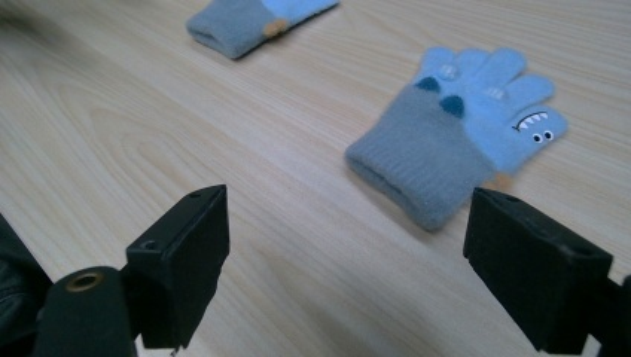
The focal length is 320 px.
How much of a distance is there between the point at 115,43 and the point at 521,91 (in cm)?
28.5

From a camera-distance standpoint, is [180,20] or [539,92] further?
[180,20]

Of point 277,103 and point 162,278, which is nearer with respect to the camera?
point 162,278

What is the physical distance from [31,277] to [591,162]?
27.2cm

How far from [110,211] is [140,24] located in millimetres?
182

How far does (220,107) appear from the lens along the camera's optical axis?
19.9 centimetres

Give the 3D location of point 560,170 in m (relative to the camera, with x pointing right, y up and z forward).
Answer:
(0.120, 0.004, 0.157)

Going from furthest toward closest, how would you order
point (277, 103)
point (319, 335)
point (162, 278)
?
point (277, 103)
point (319, 335)
point (162, 278)

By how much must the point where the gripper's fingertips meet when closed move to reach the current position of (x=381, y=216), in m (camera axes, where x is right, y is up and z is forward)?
(0.022, -0.011, 0.037)

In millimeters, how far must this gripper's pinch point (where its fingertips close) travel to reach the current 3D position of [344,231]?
38

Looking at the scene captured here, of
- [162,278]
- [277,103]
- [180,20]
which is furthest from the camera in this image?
[180,20]

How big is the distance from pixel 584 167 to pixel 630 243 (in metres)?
0.04

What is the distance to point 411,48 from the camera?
0.22 meters

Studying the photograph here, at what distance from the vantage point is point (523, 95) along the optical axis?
17.8 centimetres

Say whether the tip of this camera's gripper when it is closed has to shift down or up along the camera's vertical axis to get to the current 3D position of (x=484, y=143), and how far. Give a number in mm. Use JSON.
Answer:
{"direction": "up", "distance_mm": 23}

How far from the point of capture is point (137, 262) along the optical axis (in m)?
0.06

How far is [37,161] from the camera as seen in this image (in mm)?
184

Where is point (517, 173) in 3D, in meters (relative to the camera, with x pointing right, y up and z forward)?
(0.099, 0.002, 0.157)

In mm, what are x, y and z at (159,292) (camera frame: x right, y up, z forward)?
(-30, -22, 62)

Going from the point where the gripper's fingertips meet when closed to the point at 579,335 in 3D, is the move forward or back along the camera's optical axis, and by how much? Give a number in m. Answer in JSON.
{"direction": "back", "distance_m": 0.049}

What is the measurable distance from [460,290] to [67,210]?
18.9 centimetres

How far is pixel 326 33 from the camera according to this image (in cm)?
23.7

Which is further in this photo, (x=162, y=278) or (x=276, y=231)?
(x=276, y=231)

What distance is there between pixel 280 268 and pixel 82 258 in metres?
0.09

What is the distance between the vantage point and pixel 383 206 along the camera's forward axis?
152 mm

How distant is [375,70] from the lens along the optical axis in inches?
8.23

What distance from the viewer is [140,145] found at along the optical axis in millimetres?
186
